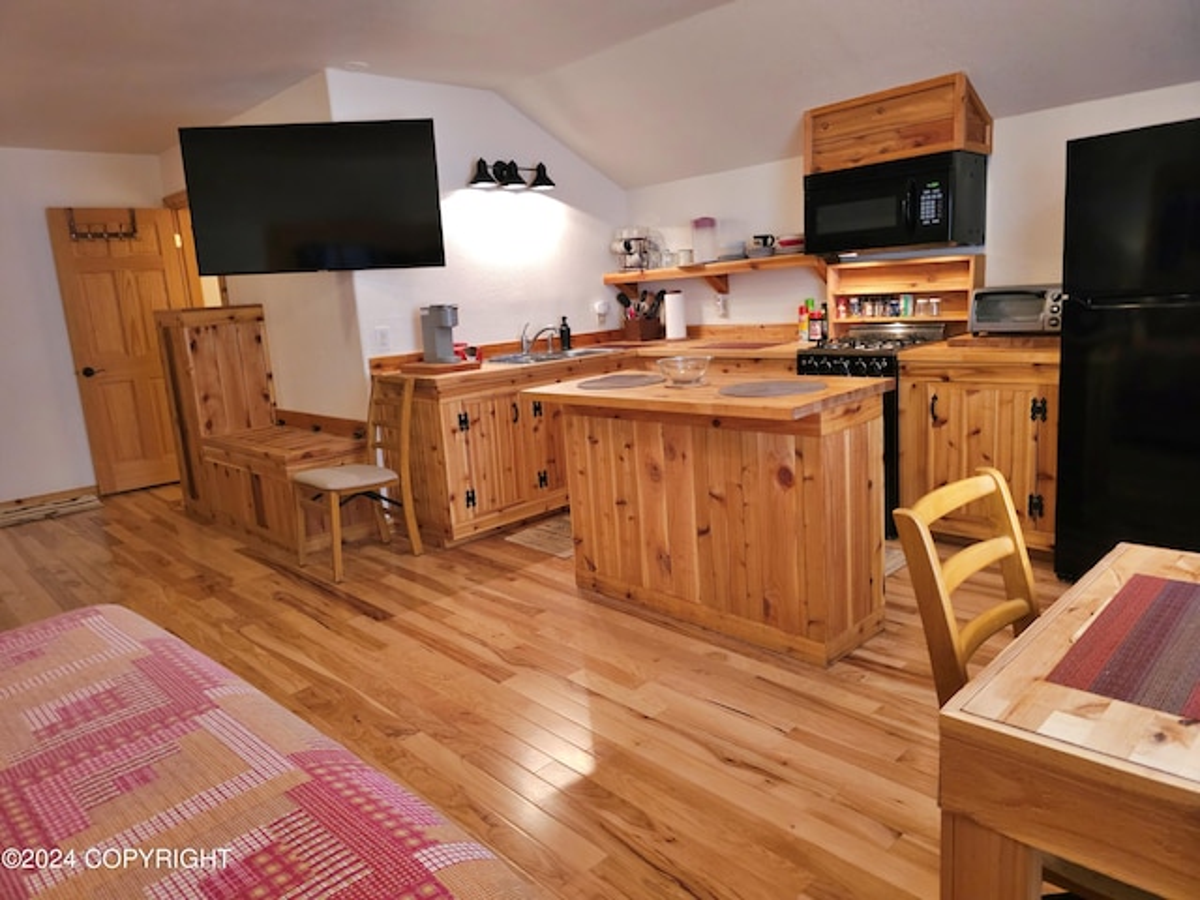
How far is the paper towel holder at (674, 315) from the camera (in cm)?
544.9
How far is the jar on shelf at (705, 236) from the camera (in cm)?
521.9
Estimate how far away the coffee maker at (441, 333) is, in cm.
439.5
